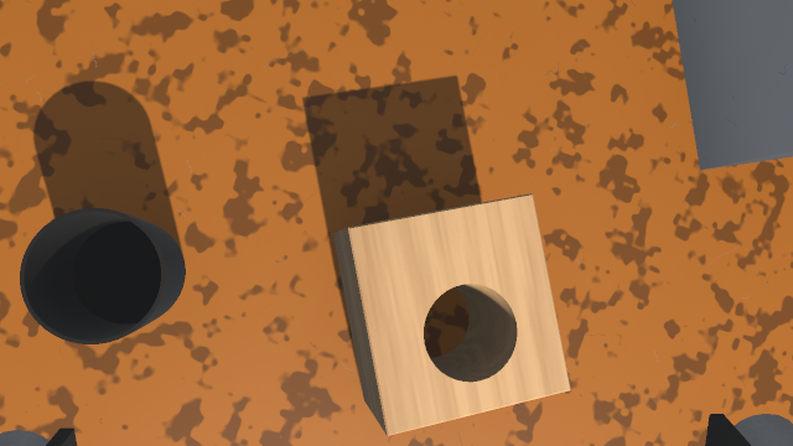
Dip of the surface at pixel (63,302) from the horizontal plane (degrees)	89
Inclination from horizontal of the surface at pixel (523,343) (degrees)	1
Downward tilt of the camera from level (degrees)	79
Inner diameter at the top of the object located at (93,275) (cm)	3.6
